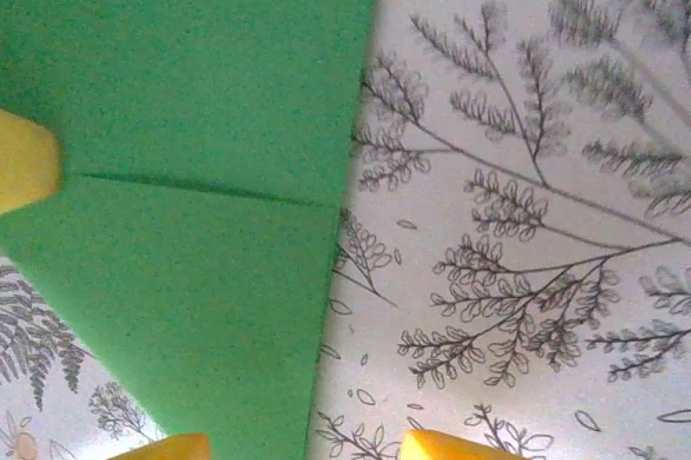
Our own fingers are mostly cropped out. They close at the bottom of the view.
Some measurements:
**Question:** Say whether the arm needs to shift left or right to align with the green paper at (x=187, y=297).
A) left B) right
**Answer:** A) left

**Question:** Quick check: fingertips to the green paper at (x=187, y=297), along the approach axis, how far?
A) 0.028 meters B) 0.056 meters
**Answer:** B) 0.056 meters

